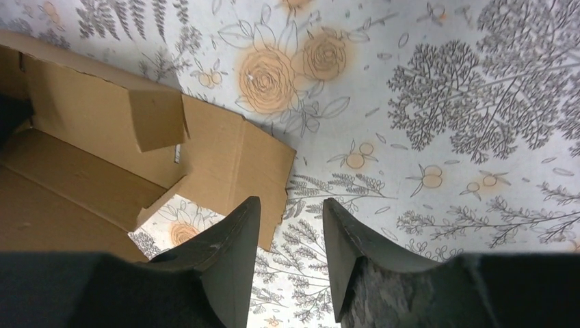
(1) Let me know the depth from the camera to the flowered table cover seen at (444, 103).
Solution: 16.3 cm
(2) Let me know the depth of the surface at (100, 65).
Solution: 22.9 cm
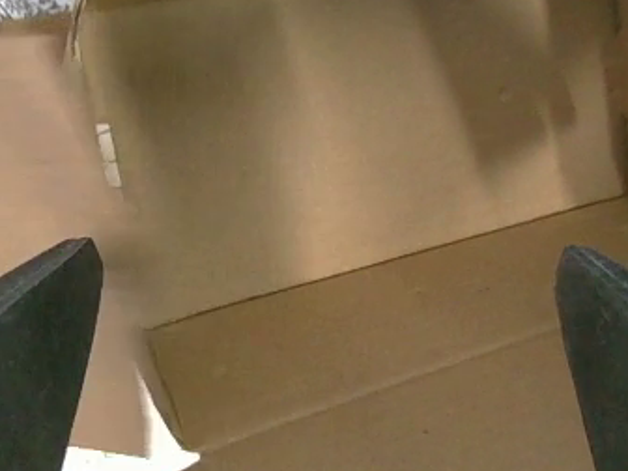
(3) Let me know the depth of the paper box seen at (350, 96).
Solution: 23.7 cm
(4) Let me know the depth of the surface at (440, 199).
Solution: 25.7 cm
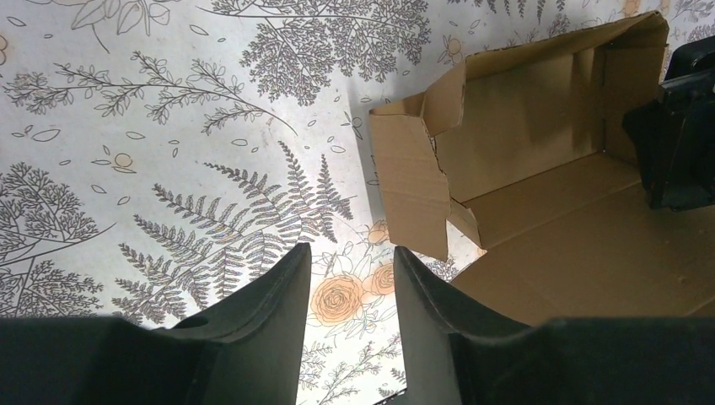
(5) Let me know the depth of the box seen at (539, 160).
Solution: 30.1 cm
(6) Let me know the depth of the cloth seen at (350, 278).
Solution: 26.2 cm
